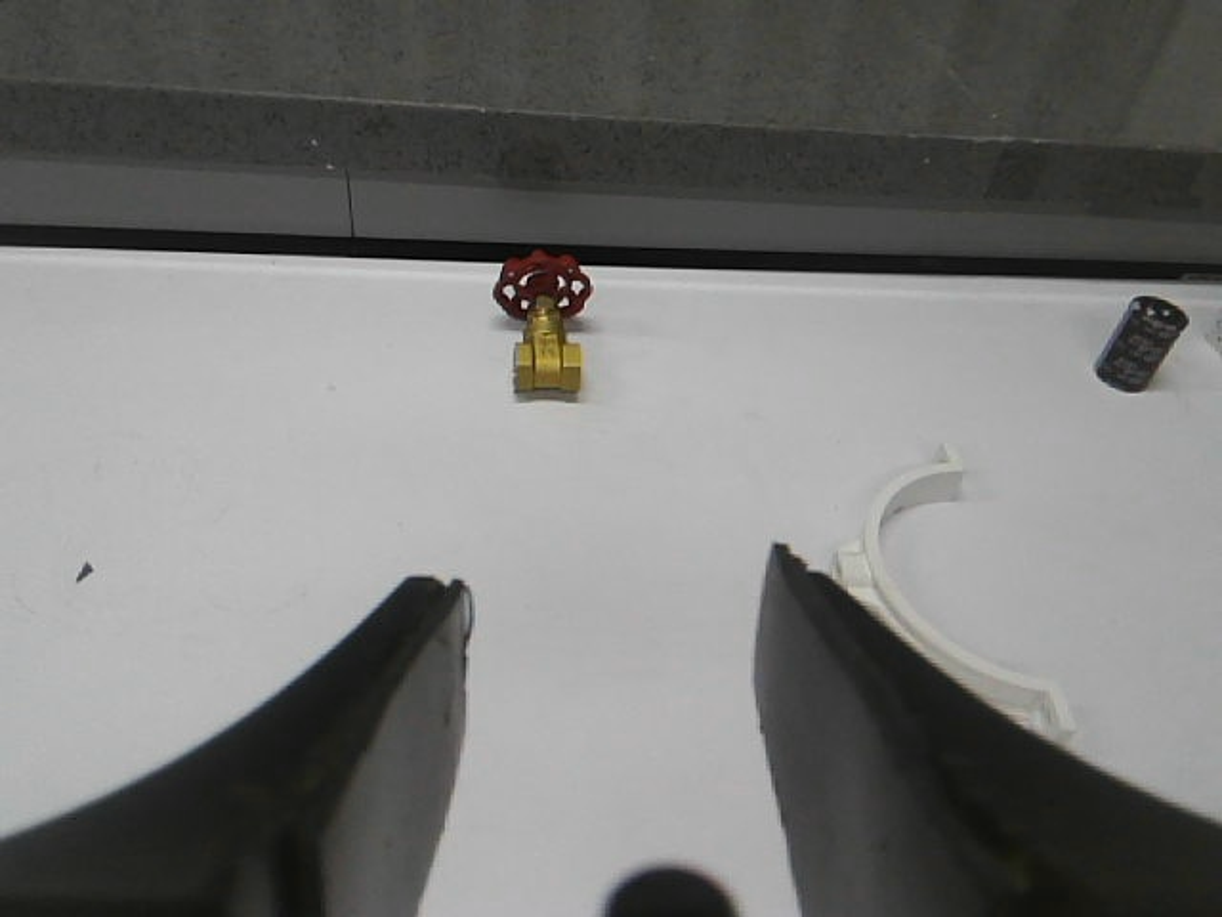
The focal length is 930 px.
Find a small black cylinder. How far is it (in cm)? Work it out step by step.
Position in the image: (1152, 323)
Edges: (1111, 386), (1165, 303)
Size in the image = sqrt((1165 - 1111)^2 + (386 - 303)^2) = 99 px
Real size ≈ 5.2 cm
Distance = focal length * real size / size in the image = 930 * 5.2 / 99 = 48.8 cm
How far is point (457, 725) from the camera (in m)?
0.111
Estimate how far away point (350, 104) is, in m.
0.486
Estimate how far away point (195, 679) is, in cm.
34.4
